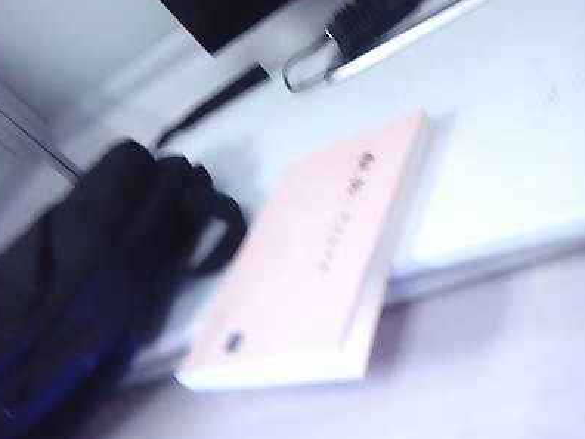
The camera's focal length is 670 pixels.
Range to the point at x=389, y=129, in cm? Maybe 51 centimetres.
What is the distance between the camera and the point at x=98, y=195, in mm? Around 694 millimetres.
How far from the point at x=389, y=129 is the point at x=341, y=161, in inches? My estimate is 2 inches.
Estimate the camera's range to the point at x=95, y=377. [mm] The point at x=95, y=377 sits about 569 millimetres away.
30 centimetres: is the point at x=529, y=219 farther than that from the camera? yes
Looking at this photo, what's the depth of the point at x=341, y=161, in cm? Roughly 53 centimetres.
